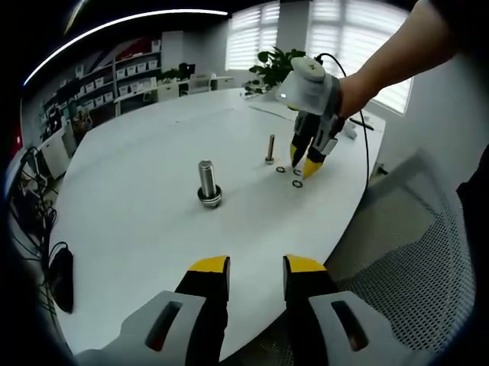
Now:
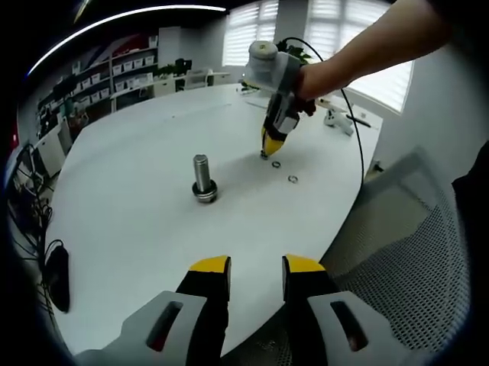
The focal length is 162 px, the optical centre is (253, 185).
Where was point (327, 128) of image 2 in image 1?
hidden
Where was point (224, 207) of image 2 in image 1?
[228, 212]
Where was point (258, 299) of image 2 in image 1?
[262, 302]
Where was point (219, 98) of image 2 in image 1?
[223, 103]
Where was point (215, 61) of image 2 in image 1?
[218, 65]
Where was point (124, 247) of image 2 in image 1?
[129, 251]
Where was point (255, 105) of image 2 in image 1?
[260, 110]
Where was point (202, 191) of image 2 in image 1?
[207, 196]
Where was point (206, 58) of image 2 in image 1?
[209, 62]
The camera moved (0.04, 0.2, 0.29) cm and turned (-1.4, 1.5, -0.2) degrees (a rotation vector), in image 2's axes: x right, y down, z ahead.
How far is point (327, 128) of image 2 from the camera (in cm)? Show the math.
Match in image 1: hidden, so can't triangulate
Depth ≈ 54.0 cm
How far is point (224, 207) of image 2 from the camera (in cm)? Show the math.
Match in image 1: (228, 212)
Lens distortion: small
Without the rotation = (228, 212) rotated by (1.4, -1.5, 0.2) degrees = (224, 208)
Disparity in y = 208 - 207 = 1 px, too small to triangulate
Depth ≈ 22.5 cm
